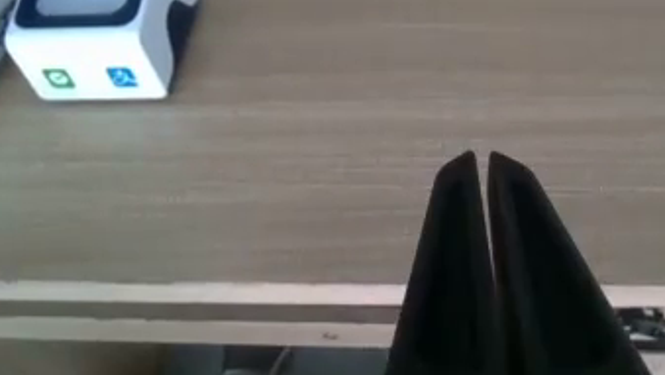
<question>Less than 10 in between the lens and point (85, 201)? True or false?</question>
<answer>False</answer>
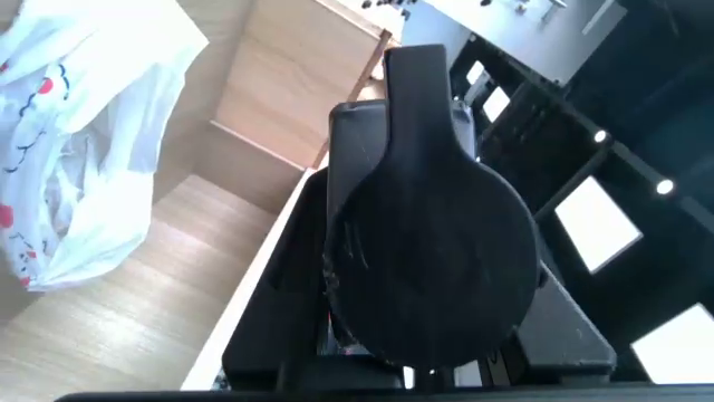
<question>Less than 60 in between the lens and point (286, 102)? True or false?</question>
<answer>True</answer>
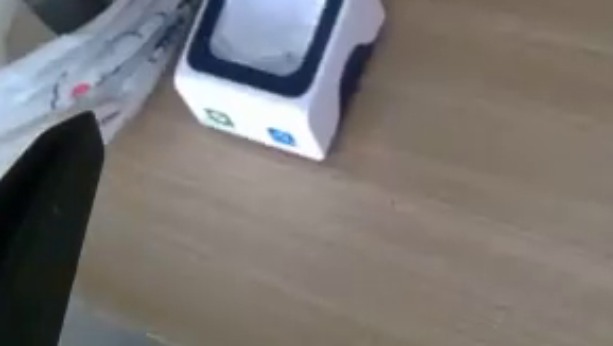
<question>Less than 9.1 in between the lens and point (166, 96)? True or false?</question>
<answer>False</answer>
